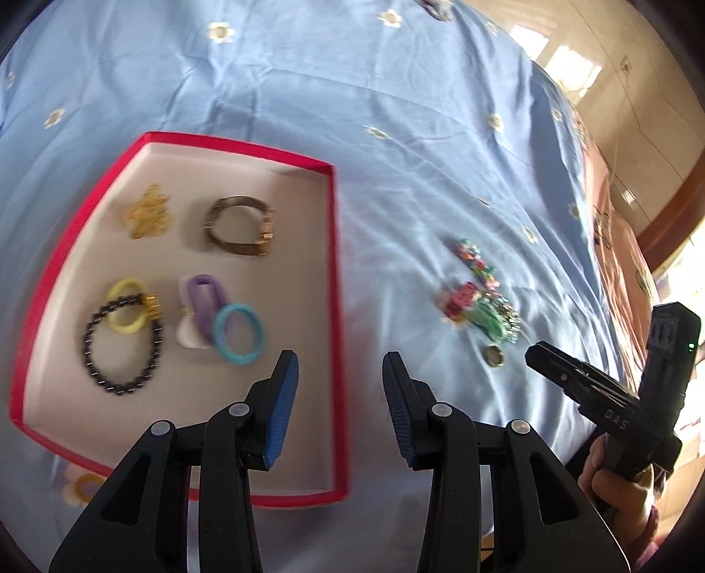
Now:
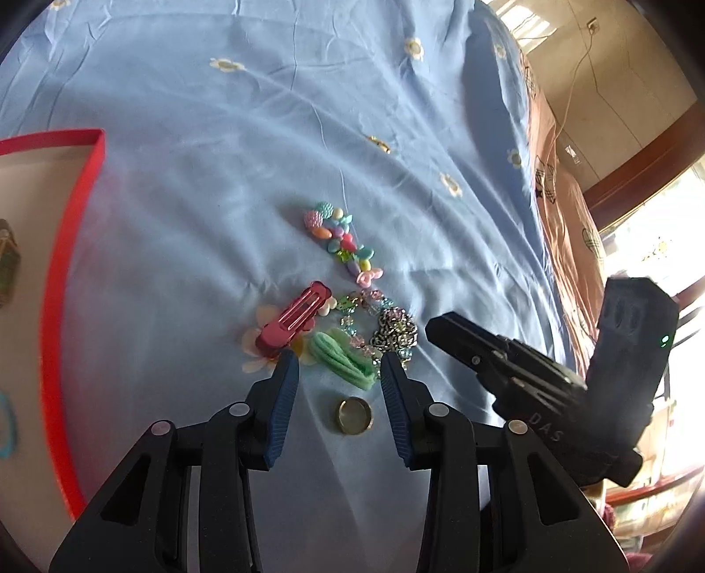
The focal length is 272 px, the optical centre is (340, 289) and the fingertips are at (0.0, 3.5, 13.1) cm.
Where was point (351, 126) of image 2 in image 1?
[466, 189]
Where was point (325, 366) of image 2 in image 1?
[477, 327]
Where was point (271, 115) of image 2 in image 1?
[421, 177]
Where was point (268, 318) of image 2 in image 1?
[447, 297]
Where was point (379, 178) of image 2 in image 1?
[488, 227]
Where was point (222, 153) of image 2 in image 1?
[404, 200]
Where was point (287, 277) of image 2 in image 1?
[452, 277]
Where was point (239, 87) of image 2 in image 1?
[395, 153]
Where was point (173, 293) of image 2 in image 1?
[399, 274]
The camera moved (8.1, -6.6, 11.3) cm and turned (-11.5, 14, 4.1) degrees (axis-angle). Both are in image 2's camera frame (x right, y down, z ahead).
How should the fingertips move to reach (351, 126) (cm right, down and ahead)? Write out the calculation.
Same point in image 1: (466, 189)
Lens distortion: too large to triangulate
Depth: about 27.3 cm
Right of the camera: about 1.3 cm
Down from the camera: about -18.8 cm
From the fingertips = (right, down, depth) - fingertips = (1.3, -18.8, 27.3) - (0.0, 3.5, 13.1) = (1.3, -22.3, 14.2) cm
Between the fingers? no
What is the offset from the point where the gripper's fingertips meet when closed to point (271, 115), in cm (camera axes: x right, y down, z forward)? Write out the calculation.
Same point in image 1: (421, 177)
Lens distortion: too large to triangulate
Depth: about 20.9 cm
Right of the camera: about -6.3 cm
Down from the camera: about -16.2 cm
From the fingertips = (right, down, depth) - fingertips = (-6.3, -16.2, 20.9) - (0.0, 3.5, 13.1) = (-6.3, -19.7, 7.8) cm
Between the fingers? no
